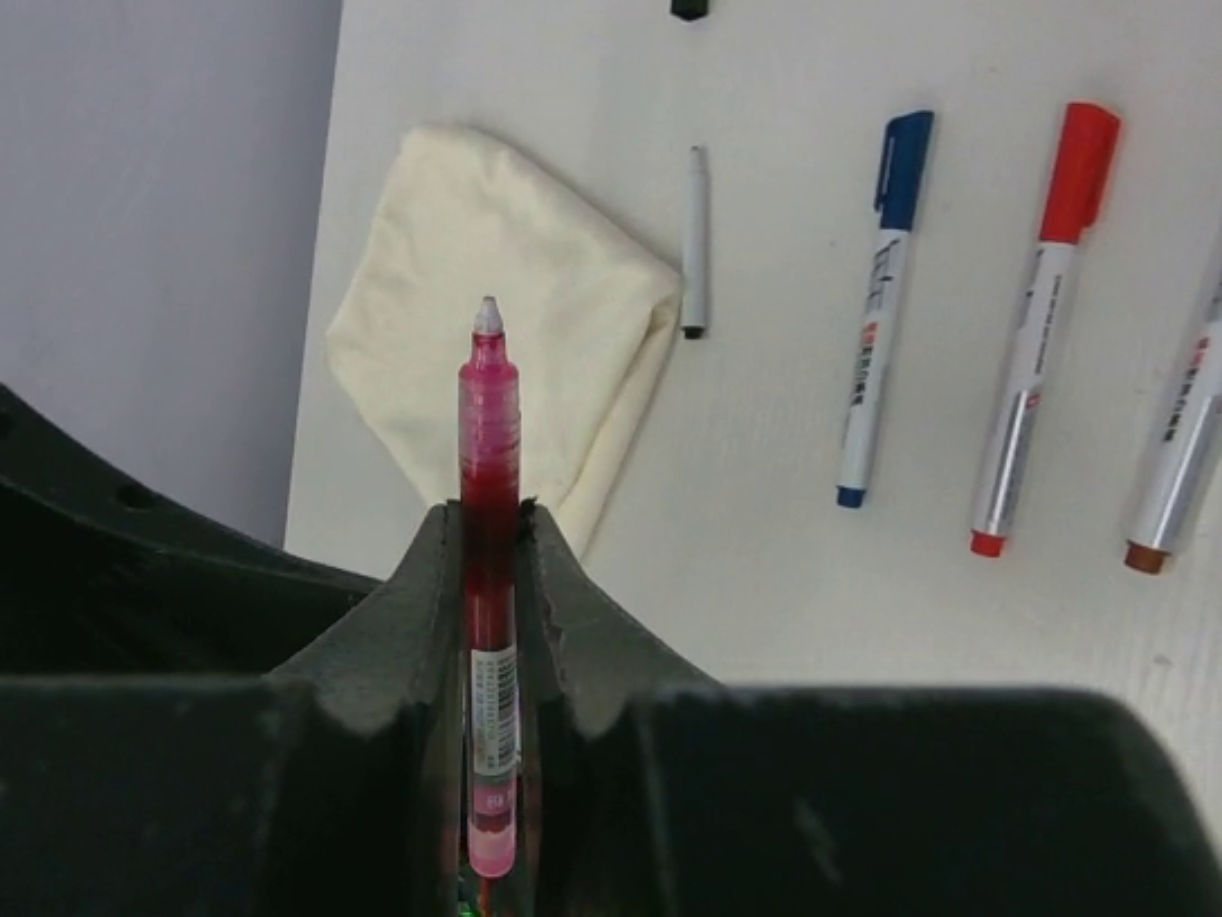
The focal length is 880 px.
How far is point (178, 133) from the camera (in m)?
0.646
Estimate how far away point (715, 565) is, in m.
0.367
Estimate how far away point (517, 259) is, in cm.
45.6
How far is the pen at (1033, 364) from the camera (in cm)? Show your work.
Real span ≈ 13.9 cm
Edge pixels: (987, 556), (1096, 106)
Span in the image = √((1096 − 987)² + (556 − 106)²) = 463 px
Distance from the camera = focal length × real span / span in the image = 880 × 13.9 / 463 = 26.4 cm
